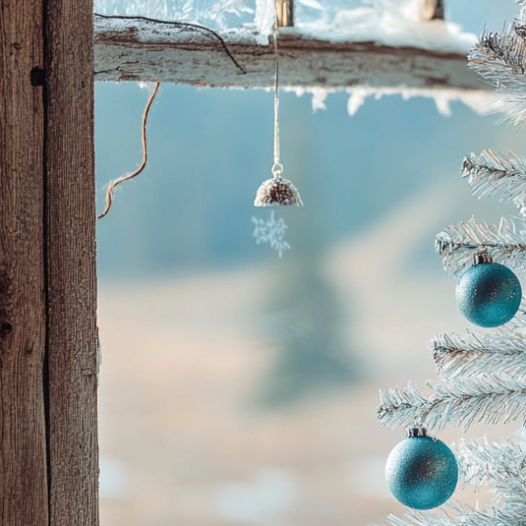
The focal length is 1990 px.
Q1. What's the overall length of the string of twine near (277, 161) (centimeters)? No need to be exact. Spell it out.
A1. twelve centimetres

Q2. What is the depth value of the string of twine near (277, 161) (centimeters)? No need to be exact. Spell it out.
A2. one hundred forty-four centimetres

